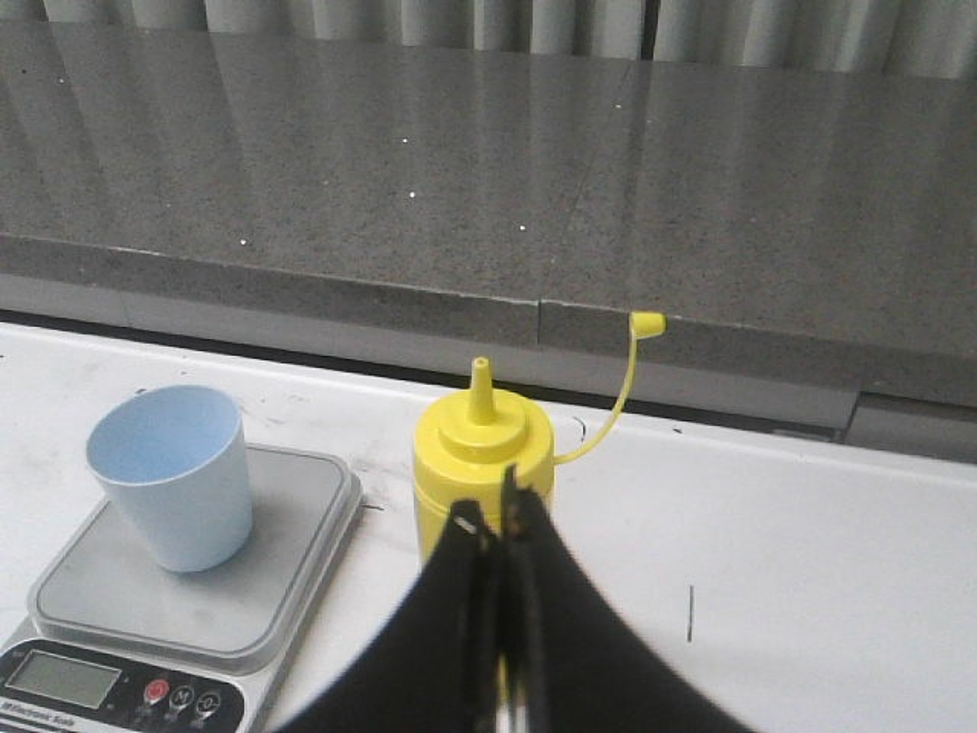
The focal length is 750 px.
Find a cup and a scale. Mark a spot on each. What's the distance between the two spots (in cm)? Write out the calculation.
Cup: at (168, 454), depth: about 41.5 cm
Scale: at (127, 645), depth: about 39.1 cm
Gap in the image plane: about 9.5 cm
Depth gap = 41.5 - 39.1 = 2.4 cm
Total distance = sqrt(gap in the image plane^2 + depth gap^2) = sqrt(9.5^2 + 2.4^2) = 9.8 cm
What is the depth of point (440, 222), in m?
0.632
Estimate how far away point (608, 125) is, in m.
0.816
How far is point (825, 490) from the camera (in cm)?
51.2
